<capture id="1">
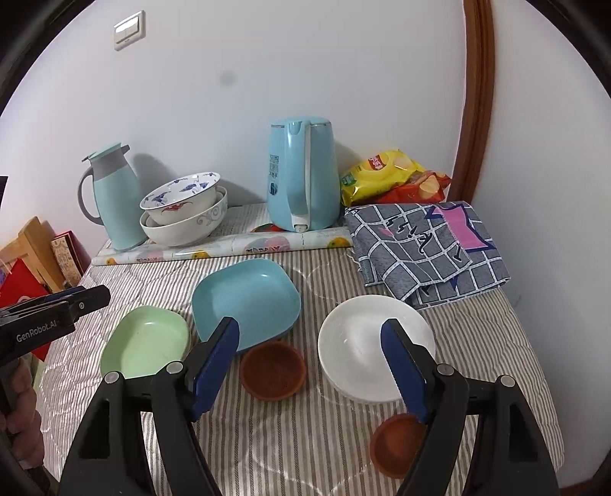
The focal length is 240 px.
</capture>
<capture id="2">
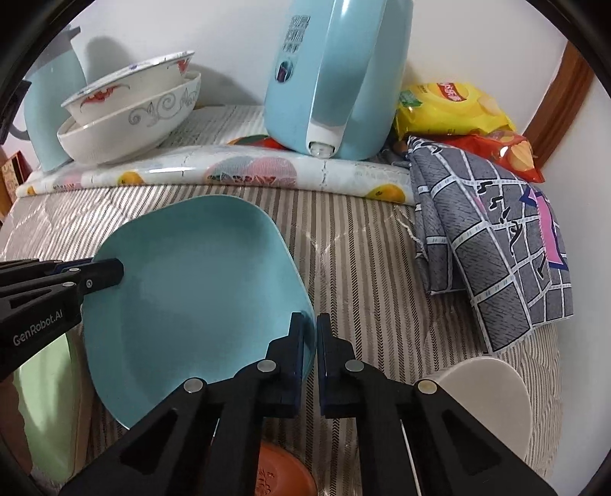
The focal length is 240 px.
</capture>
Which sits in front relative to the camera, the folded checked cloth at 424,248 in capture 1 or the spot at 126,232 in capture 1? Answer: The folded checked cloth at 424,248 in capture 1
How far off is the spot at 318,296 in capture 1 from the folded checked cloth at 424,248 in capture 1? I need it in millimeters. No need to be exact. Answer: 183mm
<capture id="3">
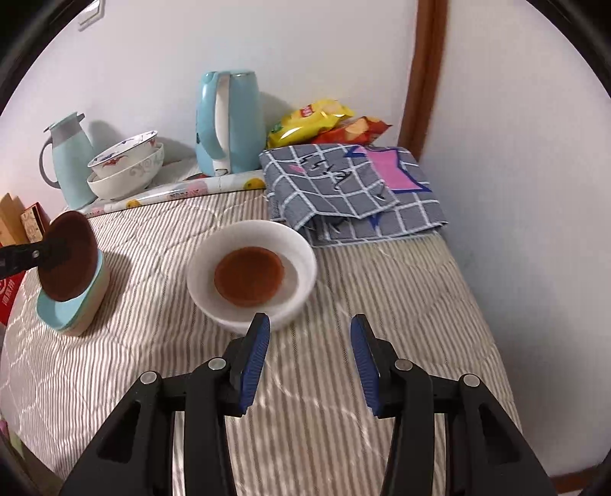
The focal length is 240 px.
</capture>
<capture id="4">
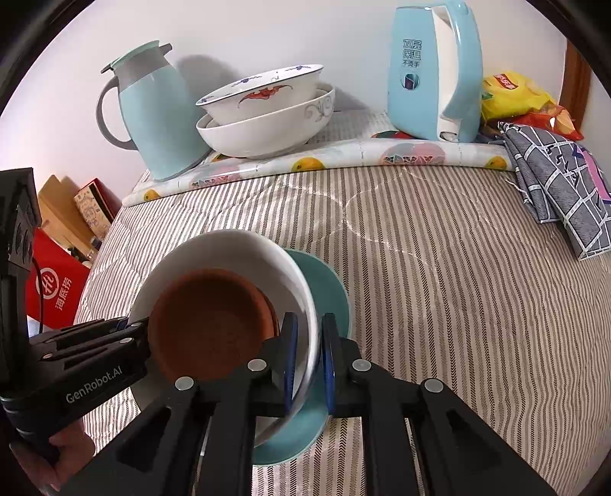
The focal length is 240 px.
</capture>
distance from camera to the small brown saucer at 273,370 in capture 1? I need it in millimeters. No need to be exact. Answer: 239mm
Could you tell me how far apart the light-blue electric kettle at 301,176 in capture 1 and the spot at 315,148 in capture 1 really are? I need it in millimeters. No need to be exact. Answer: 75mm
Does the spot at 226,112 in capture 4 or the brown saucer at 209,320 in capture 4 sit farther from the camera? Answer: The spot at 226,112 in capture 4
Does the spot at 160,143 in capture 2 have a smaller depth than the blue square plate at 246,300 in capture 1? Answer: Yes
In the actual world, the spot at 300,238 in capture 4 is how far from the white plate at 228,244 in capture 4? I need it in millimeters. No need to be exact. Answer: 89mm
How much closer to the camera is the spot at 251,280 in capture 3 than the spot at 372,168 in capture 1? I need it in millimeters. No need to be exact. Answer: 228mm
